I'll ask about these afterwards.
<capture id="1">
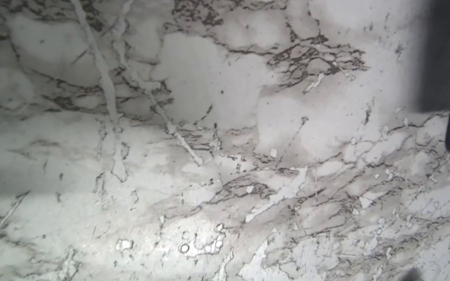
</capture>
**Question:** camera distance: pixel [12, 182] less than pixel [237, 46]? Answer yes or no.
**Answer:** Yes.

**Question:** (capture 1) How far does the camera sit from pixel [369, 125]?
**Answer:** Pixel [369, 125] sits about 19 centimetres away.

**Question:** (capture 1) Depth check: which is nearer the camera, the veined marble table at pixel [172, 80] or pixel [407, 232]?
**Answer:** The veined marble table at pixel [172, 80] is nearer the lens.

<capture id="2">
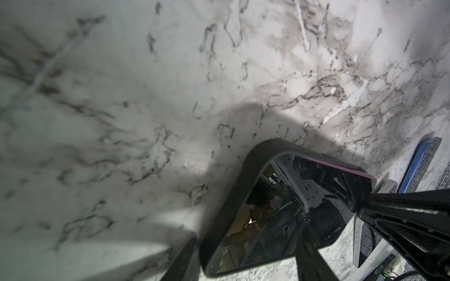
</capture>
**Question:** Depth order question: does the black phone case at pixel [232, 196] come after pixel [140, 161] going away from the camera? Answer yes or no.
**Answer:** Yes.

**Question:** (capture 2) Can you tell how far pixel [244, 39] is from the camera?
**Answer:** Depth: 7 centimetres.

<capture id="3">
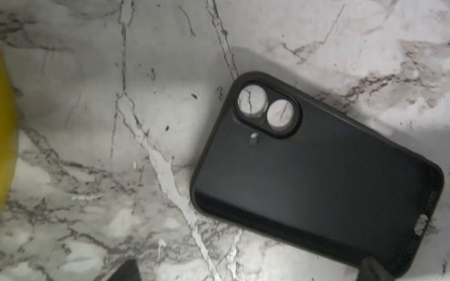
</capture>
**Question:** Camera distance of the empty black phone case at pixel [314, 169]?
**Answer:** It's 17 centimetres away.

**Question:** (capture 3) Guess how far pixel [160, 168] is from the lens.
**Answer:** Roughly 15 centimetres from the viewpoint.

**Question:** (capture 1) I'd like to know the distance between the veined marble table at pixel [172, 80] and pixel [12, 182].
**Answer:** About 8 centimetres.

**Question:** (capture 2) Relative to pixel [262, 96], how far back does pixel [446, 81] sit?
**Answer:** Looks like 12 centimetres.

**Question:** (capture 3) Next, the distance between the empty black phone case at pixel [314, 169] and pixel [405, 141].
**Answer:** 7 centimetres or so.

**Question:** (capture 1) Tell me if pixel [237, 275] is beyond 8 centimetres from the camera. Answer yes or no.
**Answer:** Yes.

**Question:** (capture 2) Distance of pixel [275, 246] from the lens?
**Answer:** About 11 centimetres from the camera.

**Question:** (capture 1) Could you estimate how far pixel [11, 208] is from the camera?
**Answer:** 11 centimetres, roughly.

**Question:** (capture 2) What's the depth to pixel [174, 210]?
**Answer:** 9 centimetres or so.

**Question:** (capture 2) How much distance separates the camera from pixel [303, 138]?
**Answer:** Approximately 11 centimetres.

